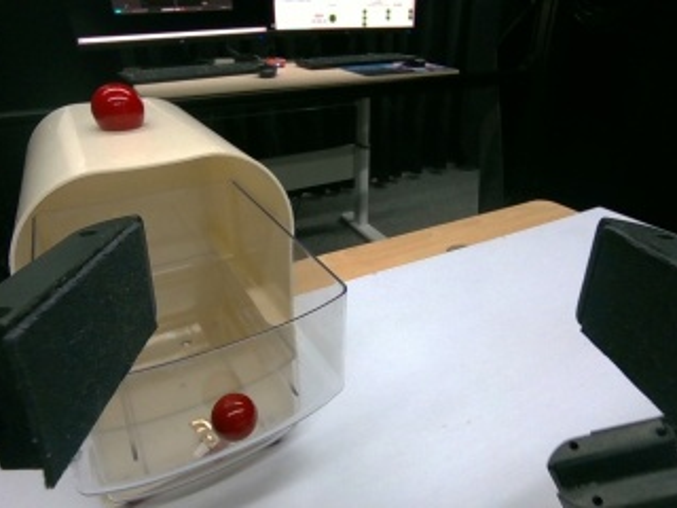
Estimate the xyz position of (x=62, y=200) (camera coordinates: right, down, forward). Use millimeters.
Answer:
(-116, -23, 190)

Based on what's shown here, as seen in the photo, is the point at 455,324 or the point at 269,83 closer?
the point at 455,324

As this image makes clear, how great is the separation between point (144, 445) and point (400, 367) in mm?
258

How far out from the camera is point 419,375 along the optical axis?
0.381 m

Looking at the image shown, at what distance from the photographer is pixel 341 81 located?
1.309m

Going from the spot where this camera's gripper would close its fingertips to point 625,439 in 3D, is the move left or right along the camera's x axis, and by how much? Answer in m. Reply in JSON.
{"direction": "right", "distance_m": 0.088}

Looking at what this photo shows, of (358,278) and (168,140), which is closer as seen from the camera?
(168,140)

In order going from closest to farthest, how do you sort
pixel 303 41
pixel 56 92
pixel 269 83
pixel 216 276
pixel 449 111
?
1. pixel 216 276
2. pixel 269 83
3. pixel 56 92
4. pixel 303 41
5. pixel 449 111

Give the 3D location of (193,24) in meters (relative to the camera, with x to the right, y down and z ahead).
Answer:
(-0.481, -0.761, 1.511)

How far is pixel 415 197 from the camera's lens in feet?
7.630

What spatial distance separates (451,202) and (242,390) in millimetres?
2205

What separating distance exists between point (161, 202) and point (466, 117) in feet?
8.039

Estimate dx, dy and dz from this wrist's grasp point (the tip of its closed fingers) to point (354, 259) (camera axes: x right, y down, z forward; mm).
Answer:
(12, 5, 474)

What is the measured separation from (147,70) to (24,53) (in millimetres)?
627

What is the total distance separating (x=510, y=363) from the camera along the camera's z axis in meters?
0.394

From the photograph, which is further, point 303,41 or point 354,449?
point 303,41

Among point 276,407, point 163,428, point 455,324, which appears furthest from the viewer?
point 455,324

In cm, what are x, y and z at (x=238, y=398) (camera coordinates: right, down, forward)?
(-3.7, 5.4, 16.9)

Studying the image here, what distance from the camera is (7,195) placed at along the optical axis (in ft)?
6.025

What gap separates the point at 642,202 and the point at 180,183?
3.904 feet

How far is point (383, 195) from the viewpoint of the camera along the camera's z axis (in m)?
2.374

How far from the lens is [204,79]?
140.0cm

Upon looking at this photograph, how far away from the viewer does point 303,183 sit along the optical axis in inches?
77.76

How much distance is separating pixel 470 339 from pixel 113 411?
332 millimetres

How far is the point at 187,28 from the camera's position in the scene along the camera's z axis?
59.31 inches

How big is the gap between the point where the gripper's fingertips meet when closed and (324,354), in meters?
0.100

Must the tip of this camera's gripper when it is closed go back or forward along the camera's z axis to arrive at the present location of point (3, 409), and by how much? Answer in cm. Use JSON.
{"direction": "back", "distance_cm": 5.2}
